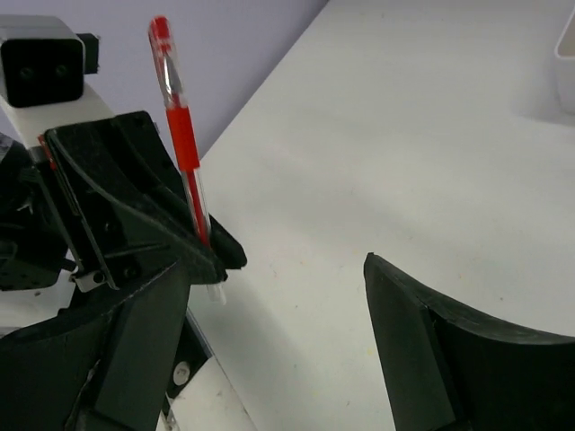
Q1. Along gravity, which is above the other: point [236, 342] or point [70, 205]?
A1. point [70, 205]

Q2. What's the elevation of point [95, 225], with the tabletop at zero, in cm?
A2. 25.8 centimetres

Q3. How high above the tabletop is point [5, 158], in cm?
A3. 30.0 centimetres

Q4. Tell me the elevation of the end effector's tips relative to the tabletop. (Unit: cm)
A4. 22.6 centimetres

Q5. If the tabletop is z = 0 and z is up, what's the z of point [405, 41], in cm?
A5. 0.0 centimetres

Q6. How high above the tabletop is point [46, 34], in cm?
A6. 32.5 centimetres

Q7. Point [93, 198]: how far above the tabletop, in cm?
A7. 26.6 centimetres

